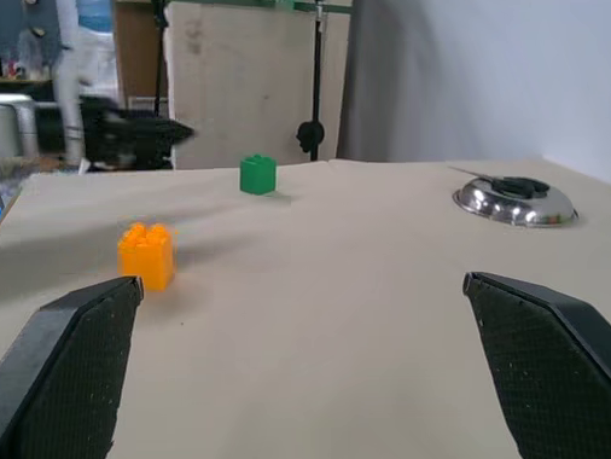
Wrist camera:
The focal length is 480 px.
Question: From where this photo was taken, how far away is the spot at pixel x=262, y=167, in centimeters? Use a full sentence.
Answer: The spot at pixel x=262, y=167 lies at roughly 59.0 cm from the camera.

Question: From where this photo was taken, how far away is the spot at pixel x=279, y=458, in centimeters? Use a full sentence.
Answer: The spot at pixel x=279, y=458 lies at roughly 23.2 cm from the camera.

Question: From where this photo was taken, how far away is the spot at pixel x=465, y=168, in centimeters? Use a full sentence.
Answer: The spot at pixel x=465, y=168 lies at roughly 76.7 cm from the camera.

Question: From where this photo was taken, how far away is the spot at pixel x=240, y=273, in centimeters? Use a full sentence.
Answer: The spot at pixel x=240, y=273 lies at roughly 40.4 cm from the camera.

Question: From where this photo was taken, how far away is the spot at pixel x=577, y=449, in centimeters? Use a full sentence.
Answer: The spot at pixel x=577, y=449 lies at roughly 6.8 cm from the camera.

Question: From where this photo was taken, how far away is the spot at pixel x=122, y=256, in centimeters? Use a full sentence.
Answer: The spot at pixel x=122, y=256 lies at roughly 34.6 cm from the camera.

